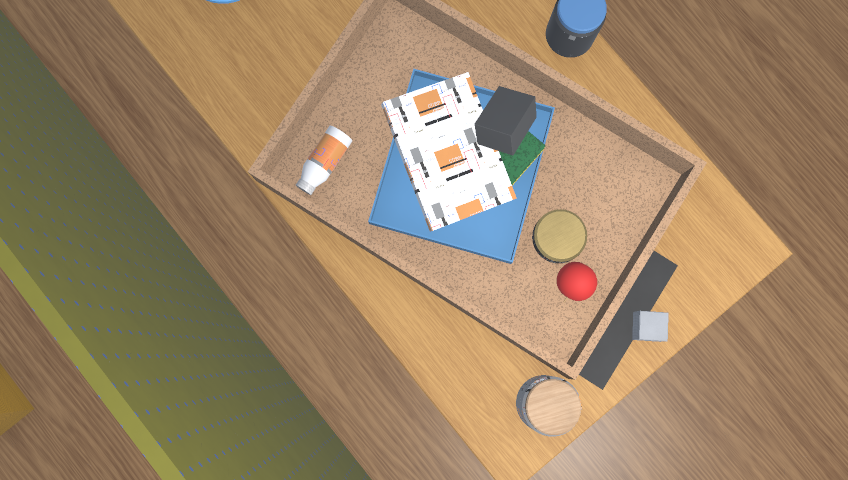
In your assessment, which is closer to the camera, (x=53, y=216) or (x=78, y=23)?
(x=53, y=216)

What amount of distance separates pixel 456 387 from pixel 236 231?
102.5cm

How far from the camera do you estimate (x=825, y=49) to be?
2.301 metres

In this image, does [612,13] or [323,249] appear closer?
[323,249]

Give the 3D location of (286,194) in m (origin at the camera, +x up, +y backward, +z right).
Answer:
(0.071, -1.357, -0.215)

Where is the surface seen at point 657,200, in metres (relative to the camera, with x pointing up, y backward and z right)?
(0.065, -1.432, 0.384)

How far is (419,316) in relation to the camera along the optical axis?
1.408 meters

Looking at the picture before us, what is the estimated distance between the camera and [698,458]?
7.088ft

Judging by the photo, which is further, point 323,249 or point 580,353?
point 323,249

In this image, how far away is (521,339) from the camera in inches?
52.34

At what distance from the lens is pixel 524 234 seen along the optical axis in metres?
1.423

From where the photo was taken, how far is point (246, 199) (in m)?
2.241

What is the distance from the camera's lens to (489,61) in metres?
1.462

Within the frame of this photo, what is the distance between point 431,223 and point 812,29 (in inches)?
59.11

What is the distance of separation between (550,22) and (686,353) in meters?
1.110

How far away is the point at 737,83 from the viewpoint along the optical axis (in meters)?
2.288

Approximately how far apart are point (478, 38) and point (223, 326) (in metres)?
0.848
